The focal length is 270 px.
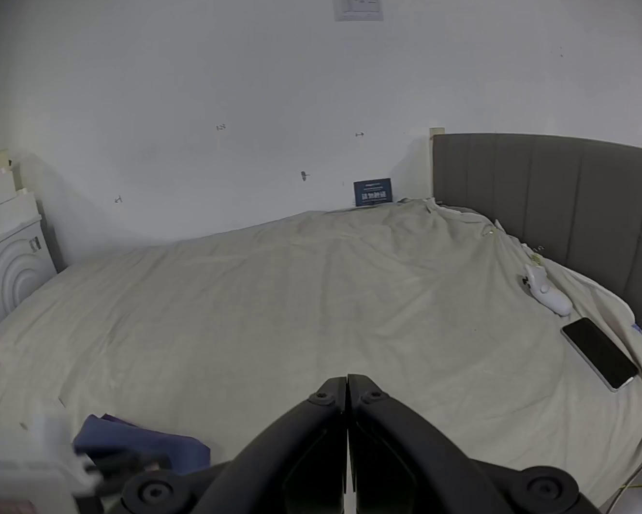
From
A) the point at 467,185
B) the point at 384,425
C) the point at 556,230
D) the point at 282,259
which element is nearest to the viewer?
the point at 384,425

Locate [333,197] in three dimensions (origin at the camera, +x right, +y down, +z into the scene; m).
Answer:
(0.057, -0.276, 1.252)

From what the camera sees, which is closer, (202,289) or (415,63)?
(202,289)

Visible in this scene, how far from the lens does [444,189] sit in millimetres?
1017

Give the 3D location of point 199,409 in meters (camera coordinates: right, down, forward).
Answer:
(-0.181, 0.217, 0.337)

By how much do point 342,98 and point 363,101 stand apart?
0.316ft

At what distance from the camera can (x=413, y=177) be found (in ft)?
4.041

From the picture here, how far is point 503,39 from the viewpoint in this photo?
933 mm

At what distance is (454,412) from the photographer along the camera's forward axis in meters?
0.273

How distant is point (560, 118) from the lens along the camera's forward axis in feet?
3.592

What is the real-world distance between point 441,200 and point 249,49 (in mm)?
1080

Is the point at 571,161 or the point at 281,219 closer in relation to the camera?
the point at 571,161

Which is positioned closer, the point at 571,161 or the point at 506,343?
the point at 506,343

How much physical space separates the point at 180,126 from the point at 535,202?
1.376 m

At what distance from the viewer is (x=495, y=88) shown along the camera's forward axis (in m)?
1.054

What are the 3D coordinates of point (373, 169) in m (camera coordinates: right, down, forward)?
(0.237, -0.405, 1.213)

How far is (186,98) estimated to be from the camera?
40.76 inches

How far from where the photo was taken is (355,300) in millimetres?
526

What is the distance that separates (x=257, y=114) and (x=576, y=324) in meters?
1.289

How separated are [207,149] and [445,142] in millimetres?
1026

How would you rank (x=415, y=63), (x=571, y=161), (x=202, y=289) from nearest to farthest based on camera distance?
(x=571, y=161), (x=202, y=289), (x=415, y=63)

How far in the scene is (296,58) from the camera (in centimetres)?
100.4

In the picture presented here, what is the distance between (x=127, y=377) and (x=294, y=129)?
1.091m
